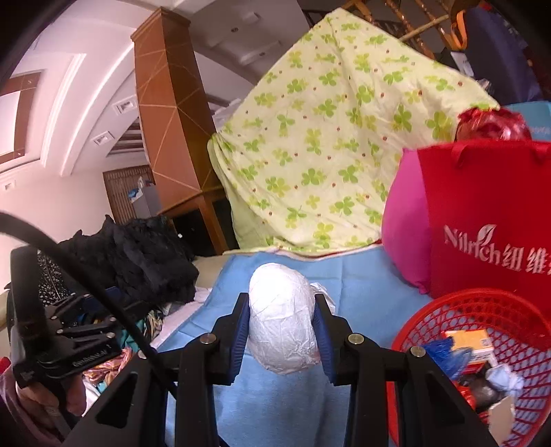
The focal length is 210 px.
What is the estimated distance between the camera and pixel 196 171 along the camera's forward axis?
1.090 meters

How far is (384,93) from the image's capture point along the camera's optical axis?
565 millimetres

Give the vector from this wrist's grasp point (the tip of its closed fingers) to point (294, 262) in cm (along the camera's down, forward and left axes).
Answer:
(4.3, 71.5, -6.2)

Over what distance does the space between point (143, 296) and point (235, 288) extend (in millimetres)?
373

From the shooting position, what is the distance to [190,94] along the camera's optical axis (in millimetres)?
1083

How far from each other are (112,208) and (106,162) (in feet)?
3.511

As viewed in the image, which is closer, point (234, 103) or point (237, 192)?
point (237, 192)

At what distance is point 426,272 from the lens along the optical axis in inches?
15.70

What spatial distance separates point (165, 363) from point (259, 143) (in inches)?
47.36

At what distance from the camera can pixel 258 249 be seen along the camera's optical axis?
972mm

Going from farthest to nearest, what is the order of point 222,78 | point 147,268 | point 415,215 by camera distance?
point 222,78 > point 147,268 > point 415,215

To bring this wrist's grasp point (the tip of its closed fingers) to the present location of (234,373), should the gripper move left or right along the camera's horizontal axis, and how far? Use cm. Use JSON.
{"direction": "left", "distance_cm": 1.9}

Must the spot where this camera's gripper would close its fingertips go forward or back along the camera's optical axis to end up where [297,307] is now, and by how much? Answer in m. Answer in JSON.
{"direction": "back", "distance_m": 0.022}

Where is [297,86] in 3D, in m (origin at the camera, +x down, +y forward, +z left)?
(-0.861, 0.930, -0.101)

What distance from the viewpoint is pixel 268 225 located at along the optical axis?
1093 mm

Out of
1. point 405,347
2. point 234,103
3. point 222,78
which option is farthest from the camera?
point 234,103

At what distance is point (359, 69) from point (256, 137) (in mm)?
685

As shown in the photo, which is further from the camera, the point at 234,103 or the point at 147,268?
the point at 234,103

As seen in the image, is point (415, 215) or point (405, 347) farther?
point (415, 215)

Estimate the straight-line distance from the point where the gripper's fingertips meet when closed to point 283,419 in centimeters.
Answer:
26.9

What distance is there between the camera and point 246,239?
1292 millimetres

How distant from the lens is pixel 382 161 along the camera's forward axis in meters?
0.768

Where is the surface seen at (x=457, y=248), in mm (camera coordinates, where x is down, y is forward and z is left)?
(10, 264, -302)

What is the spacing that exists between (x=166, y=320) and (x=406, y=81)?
1.246 metres

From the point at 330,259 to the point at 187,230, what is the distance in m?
0.912

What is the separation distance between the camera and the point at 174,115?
3.259ft

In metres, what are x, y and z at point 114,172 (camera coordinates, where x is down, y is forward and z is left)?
(-1.543, 3.437, 3.636)
